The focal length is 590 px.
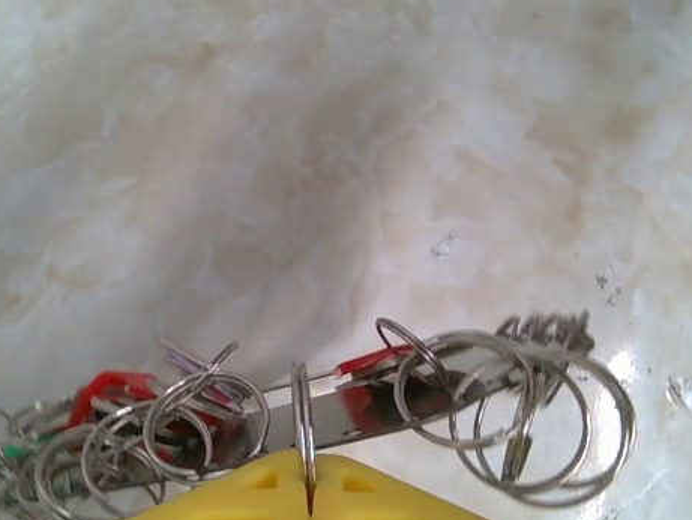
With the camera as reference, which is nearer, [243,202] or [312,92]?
[243,202]

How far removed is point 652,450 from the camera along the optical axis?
0.239m

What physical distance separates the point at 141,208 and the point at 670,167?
251 mm

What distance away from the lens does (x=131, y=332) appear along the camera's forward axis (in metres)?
0.236

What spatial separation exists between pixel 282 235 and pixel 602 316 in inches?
5.60

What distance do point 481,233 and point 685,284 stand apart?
0.092m

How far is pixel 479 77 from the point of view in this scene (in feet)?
1.006

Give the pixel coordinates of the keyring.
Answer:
(303, 423)

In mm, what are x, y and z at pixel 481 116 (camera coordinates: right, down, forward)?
(66, -71, 297)

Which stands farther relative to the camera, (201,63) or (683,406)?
(201,63)

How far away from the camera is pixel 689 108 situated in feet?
1.020

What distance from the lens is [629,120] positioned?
0.304 m

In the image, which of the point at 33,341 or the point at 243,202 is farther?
the point at 243,202

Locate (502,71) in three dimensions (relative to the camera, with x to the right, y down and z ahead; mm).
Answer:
(80, -97, 310)

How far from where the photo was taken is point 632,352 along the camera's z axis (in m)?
0.254

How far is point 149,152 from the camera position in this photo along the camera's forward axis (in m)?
0.271

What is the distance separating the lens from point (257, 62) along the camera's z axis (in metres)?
0.298

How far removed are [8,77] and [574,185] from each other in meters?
0.279
